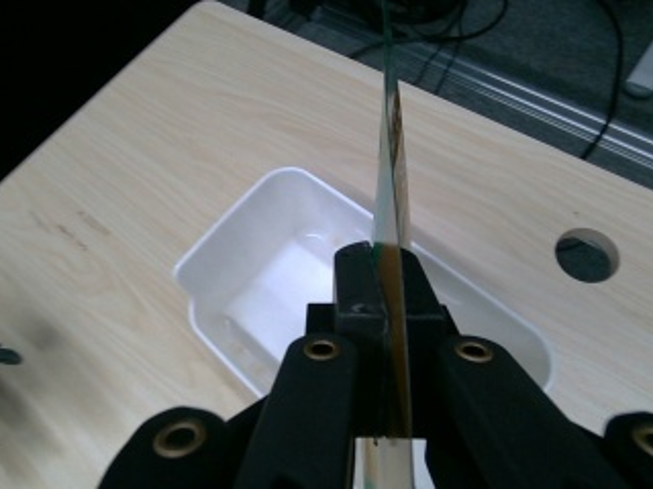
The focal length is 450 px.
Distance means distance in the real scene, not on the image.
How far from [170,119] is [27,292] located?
231 mm

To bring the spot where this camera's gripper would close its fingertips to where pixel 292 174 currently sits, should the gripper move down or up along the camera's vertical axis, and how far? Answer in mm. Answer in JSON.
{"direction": "up", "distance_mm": 59}

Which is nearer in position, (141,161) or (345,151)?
(345,151)

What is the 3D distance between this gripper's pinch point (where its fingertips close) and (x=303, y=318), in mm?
270

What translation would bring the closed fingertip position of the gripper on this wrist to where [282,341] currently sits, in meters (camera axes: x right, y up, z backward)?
(-0.045, -0.074, -0.258)

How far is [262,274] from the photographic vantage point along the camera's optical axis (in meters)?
0.393

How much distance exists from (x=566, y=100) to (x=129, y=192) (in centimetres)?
119.5

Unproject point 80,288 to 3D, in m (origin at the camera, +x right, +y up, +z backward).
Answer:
(-0.237, -0.042, -0.425)

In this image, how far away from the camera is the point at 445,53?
4.418 feet

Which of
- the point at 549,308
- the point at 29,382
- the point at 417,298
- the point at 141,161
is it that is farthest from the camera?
the point at 141,161

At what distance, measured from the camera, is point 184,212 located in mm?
442

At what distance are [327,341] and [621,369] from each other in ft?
1.127

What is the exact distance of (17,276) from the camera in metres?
0.443

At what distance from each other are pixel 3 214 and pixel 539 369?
53.3 cm

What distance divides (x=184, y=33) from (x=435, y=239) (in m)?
0.410

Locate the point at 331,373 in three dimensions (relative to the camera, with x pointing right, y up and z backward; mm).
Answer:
(1, -19, -65)

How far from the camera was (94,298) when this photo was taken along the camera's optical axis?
418mm

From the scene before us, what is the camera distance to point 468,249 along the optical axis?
383 mm

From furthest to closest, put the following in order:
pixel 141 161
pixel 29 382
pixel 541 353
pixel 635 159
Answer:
pixel 635 159
pixel 141 161
pixel 29 382
pixel 541 353

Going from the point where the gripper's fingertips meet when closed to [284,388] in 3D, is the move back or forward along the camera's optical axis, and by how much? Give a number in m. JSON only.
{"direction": "back", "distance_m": 0.050}

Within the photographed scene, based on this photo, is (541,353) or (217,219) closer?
(541,353)

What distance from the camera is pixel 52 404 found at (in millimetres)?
383

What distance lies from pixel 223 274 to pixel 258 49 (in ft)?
0.988

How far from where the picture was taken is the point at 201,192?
44.9 cm

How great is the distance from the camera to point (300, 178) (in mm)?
333

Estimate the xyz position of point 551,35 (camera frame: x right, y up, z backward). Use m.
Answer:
(0.671, 0.622, -1.310)
